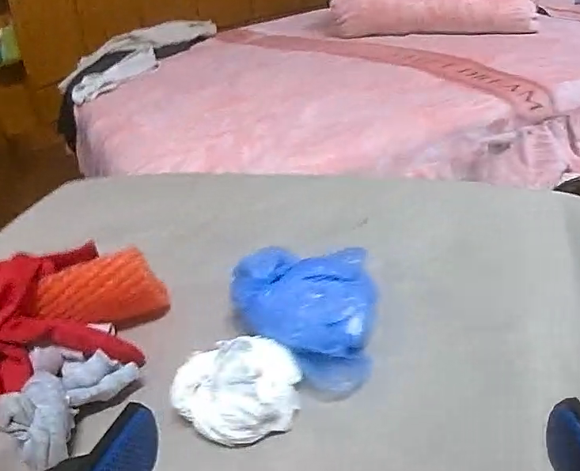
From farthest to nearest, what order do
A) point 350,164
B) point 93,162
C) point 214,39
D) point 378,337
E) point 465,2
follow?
point 214,39 → point 465,2 → point 93,162 → point 350,164 → point 378,337

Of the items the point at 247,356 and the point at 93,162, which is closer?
the point at 247,356

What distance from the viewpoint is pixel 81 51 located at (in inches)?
106.81

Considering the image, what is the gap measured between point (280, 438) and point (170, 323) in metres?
0.120

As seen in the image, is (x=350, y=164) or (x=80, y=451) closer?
(x=80, y=451)

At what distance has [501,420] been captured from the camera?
197mm

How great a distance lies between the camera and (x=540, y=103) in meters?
0.777

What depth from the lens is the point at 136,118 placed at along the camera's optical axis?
931mm

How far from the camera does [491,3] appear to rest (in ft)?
3.732

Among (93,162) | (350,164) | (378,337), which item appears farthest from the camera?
(93,162)

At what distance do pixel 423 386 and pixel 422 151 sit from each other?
1.677 feet

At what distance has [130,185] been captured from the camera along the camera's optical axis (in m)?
0.519

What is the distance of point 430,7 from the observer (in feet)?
3.880

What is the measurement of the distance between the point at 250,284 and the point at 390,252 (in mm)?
110

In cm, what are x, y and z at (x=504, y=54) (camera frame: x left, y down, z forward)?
(-47.5, -42.2, 97.9)

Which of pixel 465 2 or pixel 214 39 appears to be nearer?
pixel 465 2

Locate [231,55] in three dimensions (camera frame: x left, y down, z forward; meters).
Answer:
(0.183, -0.534, 1.376)

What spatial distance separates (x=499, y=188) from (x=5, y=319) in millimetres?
374

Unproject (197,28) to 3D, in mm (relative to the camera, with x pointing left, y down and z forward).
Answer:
(391, -836, 1828)

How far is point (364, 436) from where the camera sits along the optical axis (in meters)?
0.207

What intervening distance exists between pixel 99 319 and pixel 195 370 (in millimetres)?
100

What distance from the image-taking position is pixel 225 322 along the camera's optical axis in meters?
0.296

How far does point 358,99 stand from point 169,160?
33.8cm
